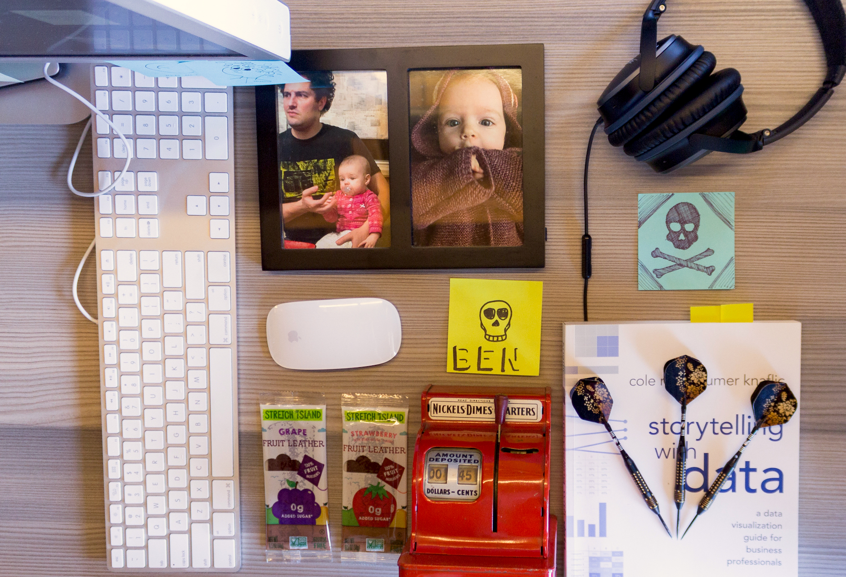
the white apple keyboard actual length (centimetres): 40.6
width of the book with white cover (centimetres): 18.4
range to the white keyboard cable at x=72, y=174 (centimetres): 51.8
